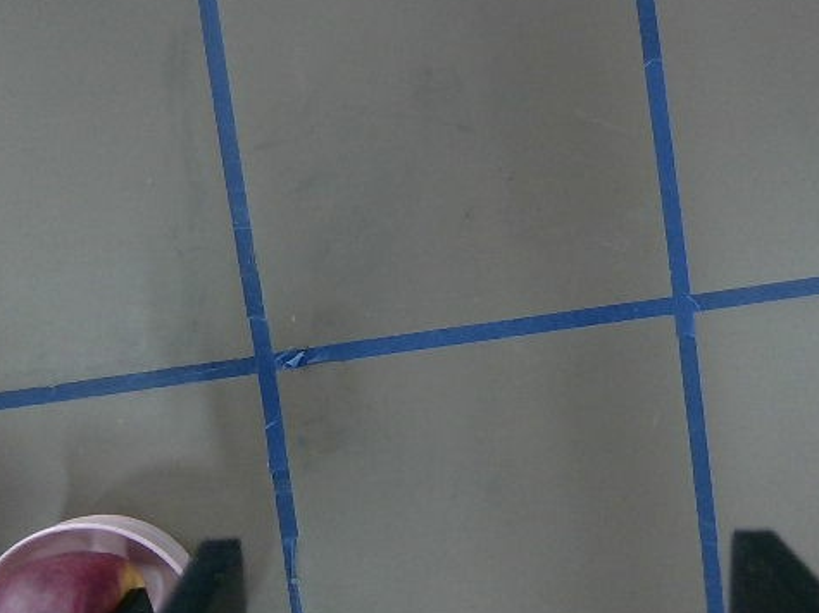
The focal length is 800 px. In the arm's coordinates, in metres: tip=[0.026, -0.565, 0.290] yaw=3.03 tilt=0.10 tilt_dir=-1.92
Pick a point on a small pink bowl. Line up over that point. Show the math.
Small pink bowl: pixel (126, 538)
Where the gripper would land: (437, 368)
Error right in the image ≈ -0.163 m
Error up in the image ≈ -0.079 m
Image right, in the arm's axes = (cos(yaw), sin(yaw)) = (cos(3.03), sin(3.03)) = (-0.994, 0.111)
Image up, in the arm's axes = (-sin(yaw), cos(yaw)) = (-0.111, -0.994)
Move = error right × image right + error up × image up = -0.163 × (-0.994, 0.111) + (-0.079) × (-0.111, -0.994) = (0.171, 0.060) m
Target = tip + move = (0.026, -0.565) + (0.171, 0.060) = (0.197, -0.505) m
Length of the move = √(0.171² + 0.060²) = 0.181 m
Lined up already (within 0.02 m)? 0.181 ≥ 0.02, so no
